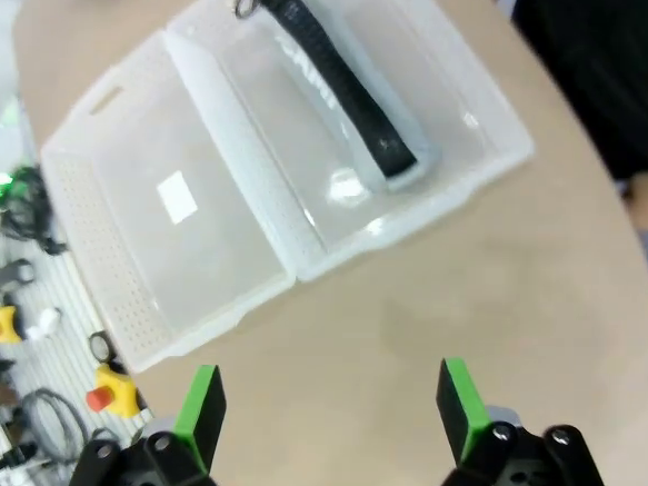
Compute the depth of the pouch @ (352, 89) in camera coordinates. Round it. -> roughly 29 centimetres
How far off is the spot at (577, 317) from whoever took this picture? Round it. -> roughly 33 centimetres
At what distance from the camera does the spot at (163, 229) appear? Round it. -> roughly 44 centimetres
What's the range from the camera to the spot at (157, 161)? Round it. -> roughly 43 centimetres
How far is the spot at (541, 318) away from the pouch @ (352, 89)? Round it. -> roughly 27 centimetres
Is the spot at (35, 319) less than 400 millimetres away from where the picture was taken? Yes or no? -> no
